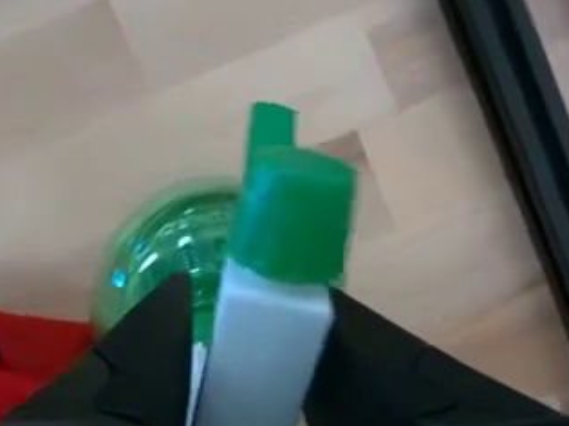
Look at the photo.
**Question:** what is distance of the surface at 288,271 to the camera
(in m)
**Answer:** 0.074 m

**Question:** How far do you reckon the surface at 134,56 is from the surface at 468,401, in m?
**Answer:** 0.197 m

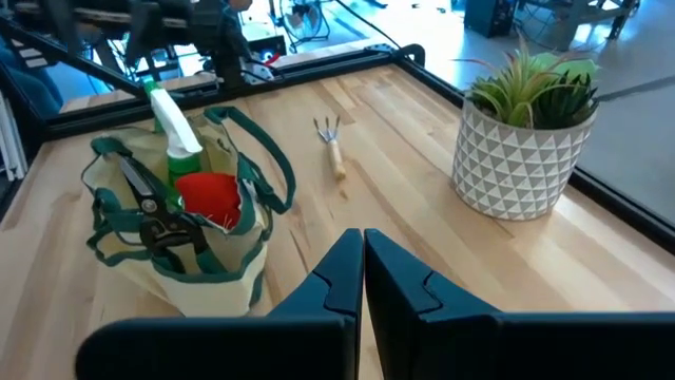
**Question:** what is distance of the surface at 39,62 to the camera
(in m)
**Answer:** 1.429 m

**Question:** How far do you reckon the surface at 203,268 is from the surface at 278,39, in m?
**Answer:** 2.201 m

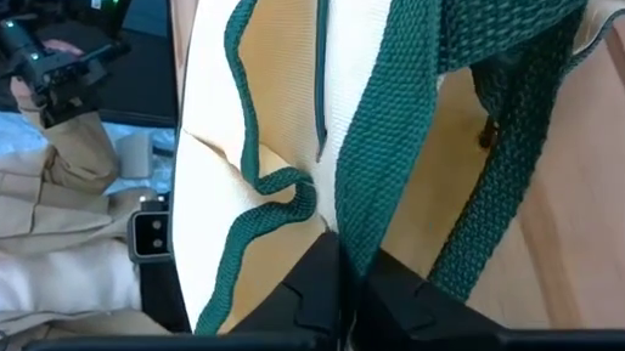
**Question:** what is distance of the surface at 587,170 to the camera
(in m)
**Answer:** 0.126 m

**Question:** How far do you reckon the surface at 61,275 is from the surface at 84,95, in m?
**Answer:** 0.328 m

